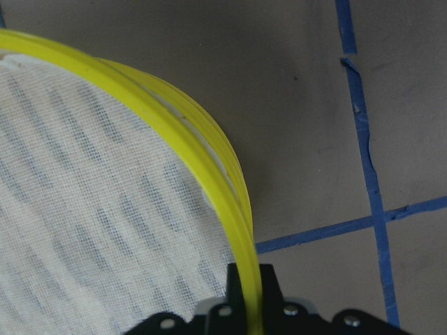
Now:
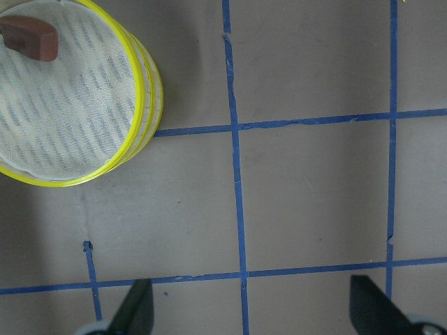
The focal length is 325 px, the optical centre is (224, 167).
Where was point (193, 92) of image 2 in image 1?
[298, 170]
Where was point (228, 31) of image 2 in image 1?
[352, 50]
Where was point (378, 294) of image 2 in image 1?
on the gripper
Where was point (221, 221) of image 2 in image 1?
out of view
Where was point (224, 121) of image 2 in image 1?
[358, 209]
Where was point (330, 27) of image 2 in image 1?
out of view
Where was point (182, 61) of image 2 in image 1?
[272, 118]
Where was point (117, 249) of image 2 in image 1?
out of view
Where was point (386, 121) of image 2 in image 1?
out of view
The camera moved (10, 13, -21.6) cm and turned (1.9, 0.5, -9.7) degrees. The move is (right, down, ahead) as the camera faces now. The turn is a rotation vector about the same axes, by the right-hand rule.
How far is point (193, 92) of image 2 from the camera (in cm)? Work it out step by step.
Same point in image 1: (298, 170)
Lens distortion: small
With the camera's turn undone = (298, 170) rotated by (-1.9, -0.5, 9.7) degrees = (293, 193)
Parallax in y = 193 - 92 = 101 px
Pixels from centre = 193 - 167 = 26 px
Depth = (focal length × move down - pixels from centre × move ahead) / parallax = (325 × 13 - 26 × (-21.6)) / 101 = (4225 - (-561.6)) / 101 = 4786.6 / 101 = 47.4 cm
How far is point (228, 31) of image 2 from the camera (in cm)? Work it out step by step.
Same point in image 1: (352, 50)
Lens distortion: small
With the camera's turn undone = (352, 50) rotated by (-1.9, -0.5, 9.7) degrees = (364, 85)
Parallax in x = 364 - 228 = 136 px
Pixels from centre = 364 - 224 = 140 px
Depth = (focal length × move right - pixels from centre × move ahead) / parallax = (325 × 10 - 140 × (-21.6)) / 136 = (3250 - (-3024)) / 136 = 6274 / 136 = 46.1 cm
